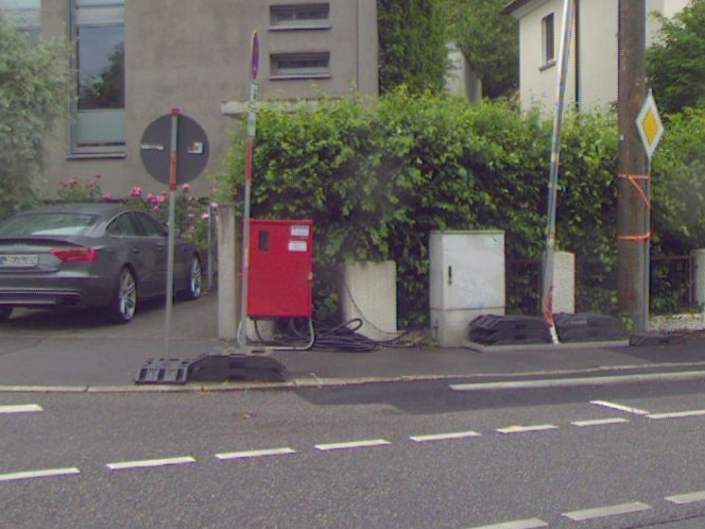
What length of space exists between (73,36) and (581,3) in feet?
45.6

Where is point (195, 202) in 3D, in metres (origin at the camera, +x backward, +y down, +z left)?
(-17.30, -1.00, 2.59)

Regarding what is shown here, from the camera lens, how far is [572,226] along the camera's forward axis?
41.2 feet

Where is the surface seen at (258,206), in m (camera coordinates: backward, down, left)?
(-11.63, -0.62, 1.04)

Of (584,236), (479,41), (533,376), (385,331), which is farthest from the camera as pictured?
(479,41)

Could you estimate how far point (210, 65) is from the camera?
1869 centimetres

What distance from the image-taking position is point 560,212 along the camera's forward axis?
12.7 metres

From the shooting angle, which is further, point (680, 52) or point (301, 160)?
point (680, 52)

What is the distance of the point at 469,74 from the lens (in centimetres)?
4365

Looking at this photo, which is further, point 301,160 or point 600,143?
point 600,143

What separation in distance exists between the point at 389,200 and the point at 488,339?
1824 mm

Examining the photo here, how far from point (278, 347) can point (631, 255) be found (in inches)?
179

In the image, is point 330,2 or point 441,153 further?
point 330,2

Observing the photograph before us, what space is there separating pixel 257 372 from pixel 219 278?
8.36ft

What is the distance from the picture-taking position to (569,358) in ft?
33.5

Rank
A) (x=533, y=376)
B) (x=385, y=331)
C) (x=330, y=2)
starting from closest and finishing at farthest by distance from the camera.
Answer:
(x=533, y=376), (x=385, y=331), (x=330, y=2)

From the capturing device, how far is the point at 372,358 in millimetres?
11309

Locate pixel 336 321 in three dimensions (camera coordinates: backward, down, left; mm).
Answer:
(-11123, 570, 173)

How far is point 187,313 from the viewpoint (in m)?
12.7

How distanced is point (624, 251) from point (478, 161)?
213 cm

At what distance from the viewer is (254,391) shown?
27.8 feet

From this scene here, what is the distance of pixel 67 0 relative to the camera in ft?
63.6

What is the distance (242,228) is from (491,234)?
139 inches
